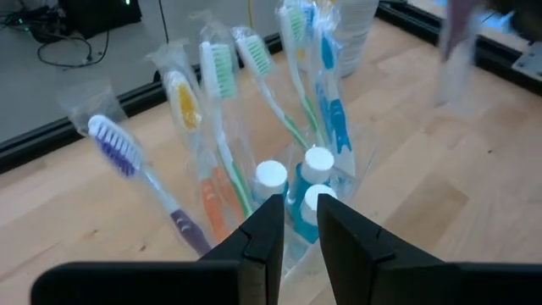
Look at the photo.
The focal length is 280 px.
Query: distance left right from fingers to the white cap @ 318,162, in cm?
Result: right: 2.3 centimetres
